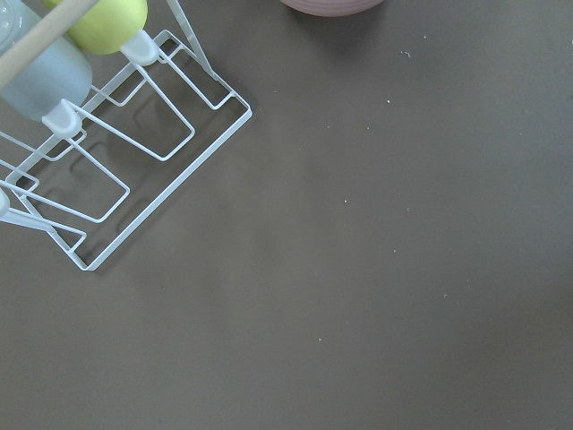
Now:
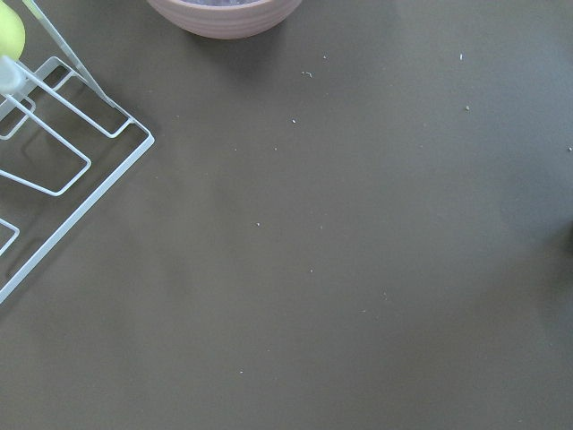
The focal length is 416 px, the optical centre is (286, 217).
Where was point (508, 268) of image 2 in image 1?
out of view
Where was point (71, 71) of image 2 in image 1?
[180, 44]
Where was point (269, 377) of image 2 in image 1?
[347, 347]
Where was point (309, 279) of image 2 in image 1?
[392, 259]
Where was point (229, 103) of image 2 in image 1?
[325, 81]
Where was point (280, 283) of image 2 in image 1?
[363, 260]
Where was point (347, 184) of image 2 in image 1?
[439, 168]
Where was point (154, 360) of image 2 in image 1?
[241, 319]
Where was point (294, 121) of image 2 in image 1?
[388, 101]
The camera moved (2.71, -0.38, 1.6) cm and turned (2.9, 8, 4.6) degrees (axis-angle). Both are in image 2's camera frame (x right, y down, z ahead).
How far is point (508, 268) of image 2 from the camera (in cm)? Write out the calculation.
In image 1: out of view, so can't triangulate
Estimated depth ~ 39.6 cm
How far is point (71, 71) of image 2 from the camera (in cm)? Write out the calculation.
In image 1: (180, 44)
Lens distortion: small
Corrected for the turn = (180, 44) rotated by (-2.9, -8, -4.6) degrees = (105, 72)
Disparity in x = 105 - 71 = 34 px
Pixels from centre = 105 - 286 = -181 px
Depth = (focal length * move right - pixels from centre * move ahead) / disparity = (416 * 2.71 - (-181) * 1.6) / 34 = (1127.36 - (-289.6)) / 34 = 1416.96 / 34 = 41.7 cm
